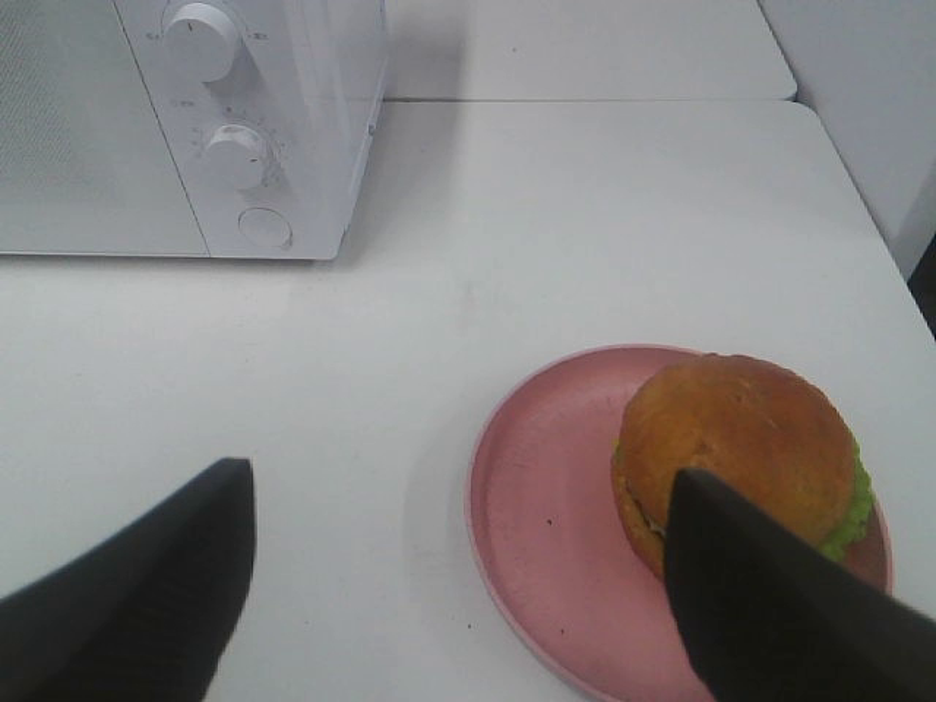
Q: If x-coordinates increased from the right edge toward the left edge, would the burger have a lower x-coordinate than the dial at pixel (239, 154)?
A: yes
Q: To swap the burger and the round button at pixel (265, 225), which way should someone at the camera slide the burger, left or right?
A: left
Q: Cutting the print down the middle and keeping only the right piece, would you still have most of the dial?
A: no
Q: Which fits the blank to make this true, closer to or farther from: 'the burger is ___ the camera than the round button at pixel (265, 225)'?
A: closer to
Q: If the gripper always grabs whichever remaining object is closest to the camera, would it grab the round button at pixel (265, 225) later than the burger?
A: yes
